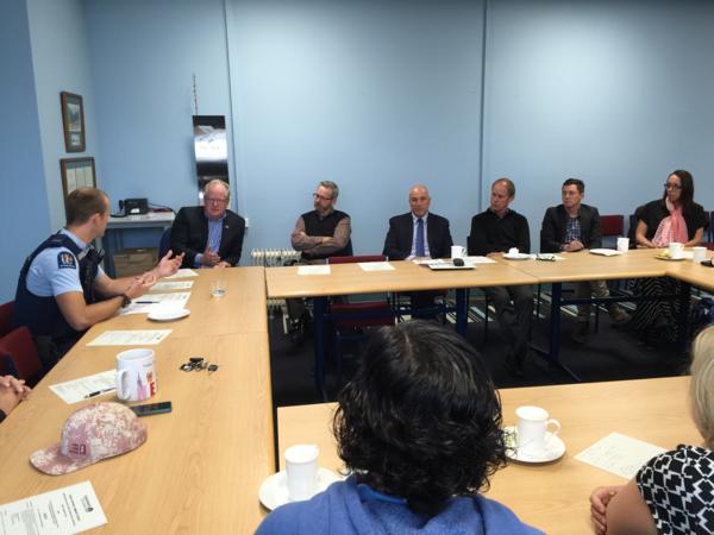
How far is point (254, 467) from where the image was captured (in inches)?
55.0

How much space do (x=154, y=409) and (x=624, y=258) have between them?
3.45m

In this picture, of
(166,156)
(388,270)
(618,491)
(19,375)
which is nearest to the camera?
(618,491)

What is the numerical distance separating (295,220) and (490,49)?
2474 millimetres

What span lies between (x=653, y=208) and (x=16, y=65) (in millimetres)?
4941

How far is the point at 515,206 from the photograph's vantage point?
5.95 m

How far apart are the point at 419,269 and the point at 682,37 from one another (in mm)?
4233

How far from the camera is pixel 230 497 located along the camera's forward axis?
128 cm

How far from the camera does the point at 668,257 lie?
405 cm

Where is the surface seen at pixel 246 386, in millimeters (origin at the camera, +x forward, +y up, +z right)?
(1873, -377, -347)

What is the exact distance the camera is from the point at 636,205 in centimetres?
614

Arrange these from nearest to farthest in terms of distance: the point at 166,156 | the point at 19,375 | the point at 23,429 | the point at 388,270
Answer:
1. the point at 23,429
2. the point at 19,375
3. the point at 388,270
4. the point at 166,156

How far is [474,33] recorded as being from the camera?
562cm

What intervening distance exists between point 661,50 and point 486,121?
6.37ft

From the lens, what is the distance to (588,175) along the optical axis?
6.02m

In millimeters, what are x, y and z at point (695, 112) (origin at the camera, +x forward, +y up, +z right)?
(6090, 1593, 3473)

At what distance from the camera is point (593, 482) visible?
1355mm

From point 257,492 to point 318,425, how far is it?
0.37m

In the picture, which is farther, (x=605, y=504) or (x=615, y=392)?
(x=615, y=392)

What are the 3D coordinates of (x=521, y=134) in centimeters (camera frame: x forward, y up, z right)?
(584, 131, 162)

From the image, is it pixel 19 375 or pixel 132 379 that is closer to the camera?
pixel 132 379

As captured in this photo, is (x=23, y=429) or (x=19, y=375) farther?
(x=19, y=375)

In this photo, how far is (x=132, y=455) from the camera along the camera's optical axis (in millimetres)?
1440
